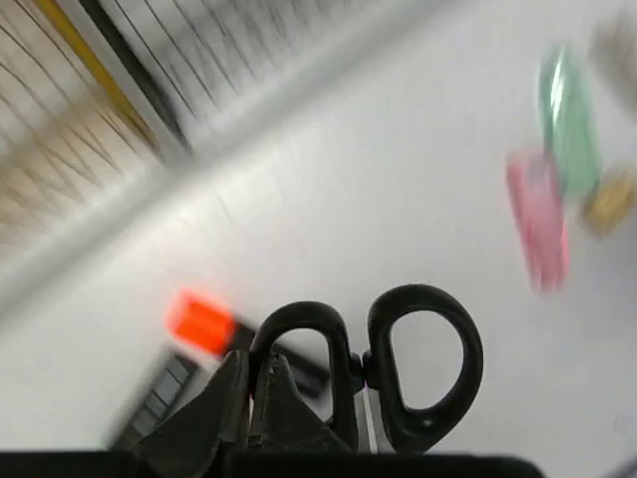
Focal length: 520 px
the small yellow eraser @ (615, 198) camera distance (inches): 12.6
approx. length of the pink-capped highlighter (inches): 3.4
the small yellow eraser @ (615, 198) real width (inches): 1.0
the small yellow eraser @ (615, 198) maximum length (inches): 1.6
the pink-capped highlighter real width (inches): 1.2
